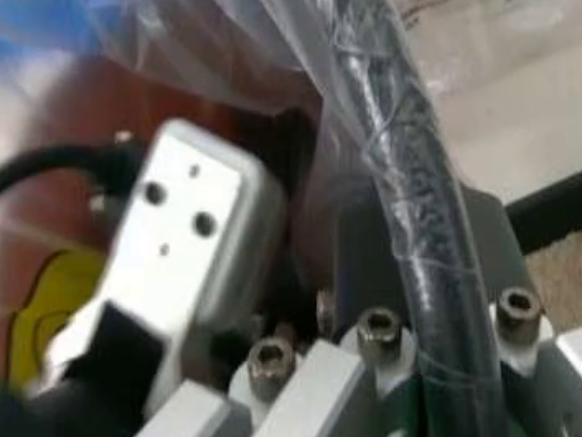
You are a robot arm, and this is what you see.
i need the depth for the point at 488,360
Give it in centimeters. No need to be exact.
8 centimeters
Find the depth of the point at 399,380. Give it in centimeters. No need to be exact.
9 centimeters
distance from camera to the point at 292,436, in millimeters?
70 millimeters
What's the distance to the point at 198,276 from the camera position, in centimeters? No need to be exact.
18 centimeters
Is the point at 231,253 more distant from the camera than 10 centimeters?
Yep
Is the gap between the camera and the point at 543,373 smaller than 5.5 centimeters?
Nope
